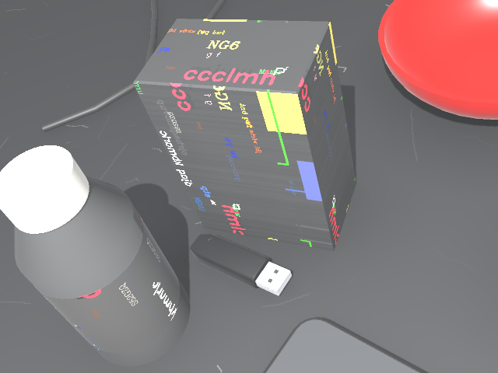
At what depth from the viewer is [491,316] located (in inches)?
9.63

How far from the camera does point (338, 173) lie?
0.894ft

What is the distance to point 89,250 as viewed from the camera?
8.43 inches

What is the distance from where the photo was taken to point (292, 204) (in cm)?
26.4

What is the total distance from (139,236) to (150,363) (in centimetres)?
6.9

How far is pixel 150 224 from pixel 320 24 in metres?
0.146

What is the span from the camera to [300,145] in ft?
0.758

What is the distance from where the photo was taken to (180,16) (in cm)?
44.8

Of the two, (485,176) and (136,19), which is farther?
(136,19)

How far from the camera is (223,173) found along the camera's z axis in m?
0.265

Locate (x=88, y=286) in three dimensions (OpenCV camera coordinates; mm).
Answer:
(-59, 37, 220)

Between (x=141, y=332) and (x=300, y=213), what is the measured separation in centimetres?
8.6

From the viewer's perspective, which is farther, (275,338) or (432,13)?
(432,13)

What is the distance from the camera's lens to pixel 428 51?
13.68 inches

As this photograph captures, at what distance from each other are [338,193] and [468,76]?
0.116 metres

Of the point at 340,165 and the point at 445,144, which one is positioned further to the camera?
the point at 445,144

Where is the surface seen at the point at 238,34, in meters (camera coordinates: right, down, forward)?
(-0.004, -0.061, 0.241)

